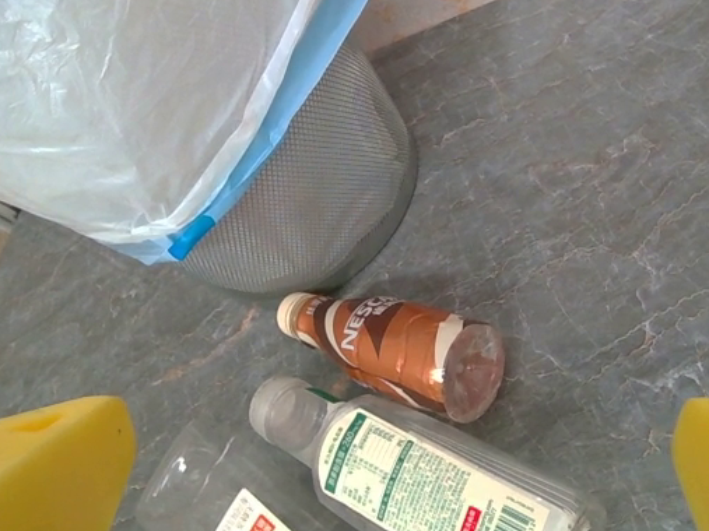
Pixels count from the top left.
Q: how far ahead along the gripper direction is the brown bottle at (389, 348)
Answer in meters.
A: 0.163 m.
Q: How far apart sideways are the gripper tips and the green-label bottle at (431, 481), and in what direction, in meters?
A: 0.013 m right.
Q: Where along the depth axis is the green-label bottle at (431, 481), counting from the camera, in meters?
A: 0.242 m.
Q: How far do I shift left or right to line up with the brown bottle at (389, 348), in meters?
A: 0.007 m left.
Q: Vertically, in the gripper's view, how far is the green-label bottle at (431, 481) from the jaws' center line, in meters?
A: 0.139 m down.
